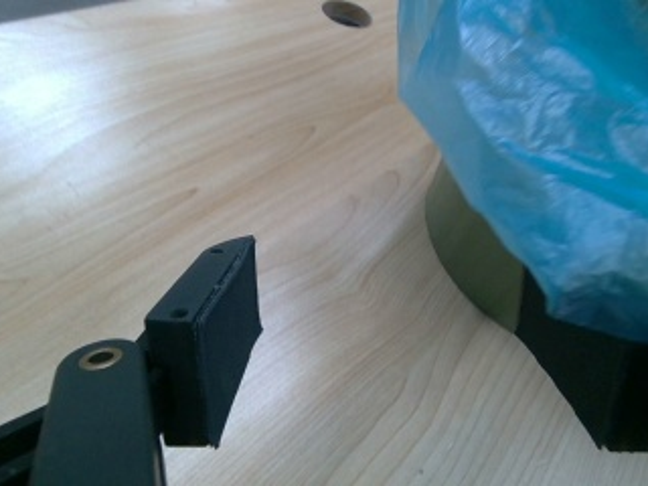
> Looking at this photo, what's the depth of the bucket wall at [472, 264], in mm?
Close to 235 mm.
> Looking at this photo, what's the depth of the point at [349, 128], in mm?
Close to 315 mm.
> Looking at this photo, what's the depth of the point at [256, 77], in mm?
Close to 326 mm.
> Looking at this photo, what's the depth of the point at [179, 203], in mm?
Close to 244 mm.
> Looking at this photo, what's the depth of the point at [367, 432], in mm?
Close to 193 mm.
